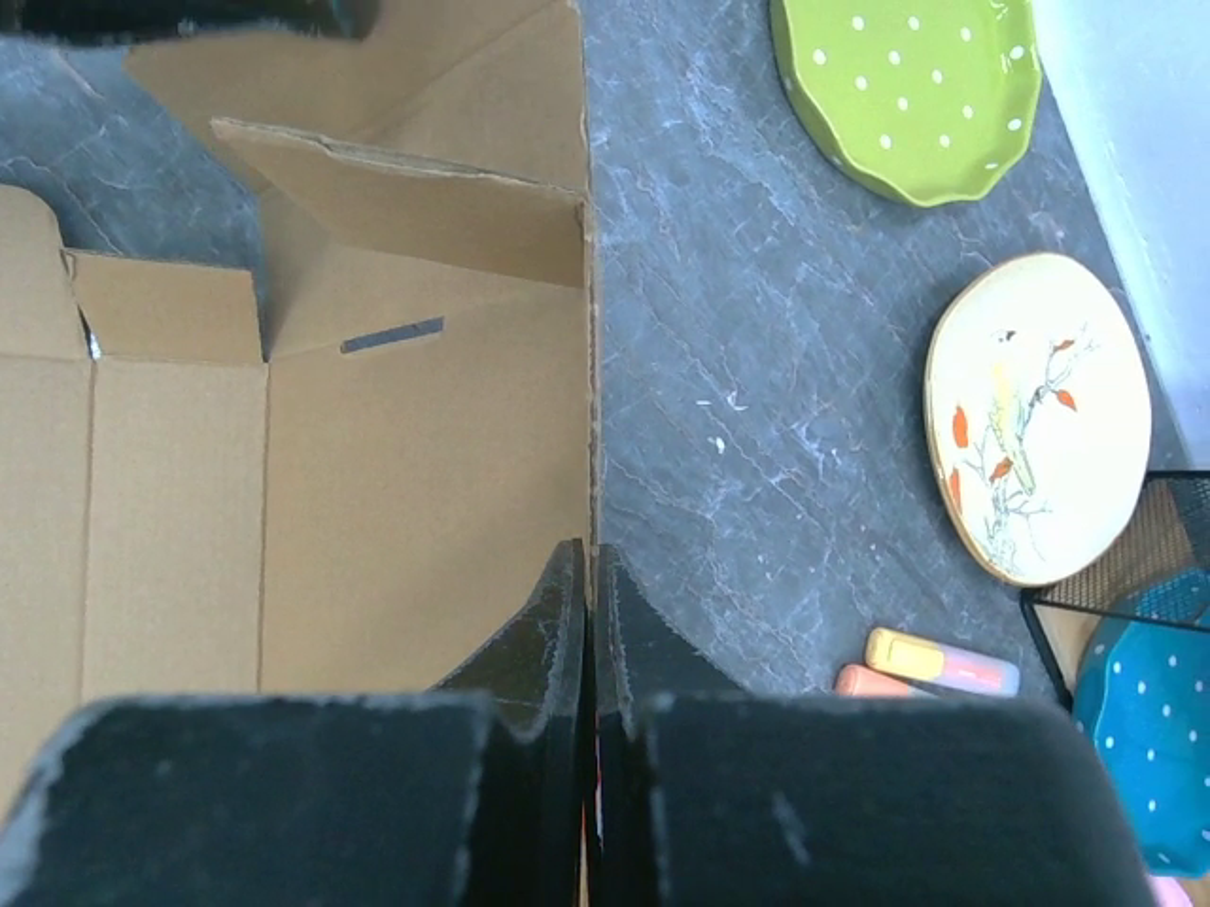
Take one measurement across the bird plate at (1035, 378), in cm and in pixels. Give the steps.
Real size ≈ 19.1 cm
Edge pixels: (992, 270), (1085, 566)
Size in the image = √((1085 - 992)² + (566 - 270)²) = 310 px
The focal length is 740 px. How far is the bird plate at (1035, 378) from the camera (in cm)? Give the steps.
Distance = focal length · real size / size in the image = 740 · 19.1 / 310 = 45.6 cm
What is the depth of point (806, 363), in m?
0.40
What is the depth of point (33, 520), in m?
0.26
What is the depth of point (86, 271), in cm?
24.1
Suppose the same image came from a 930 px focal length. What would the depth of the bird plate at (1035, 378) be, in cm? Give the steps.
Distance = focal length · real size / size in the image = 930 · 19.1 / 310 = 57.3 cm
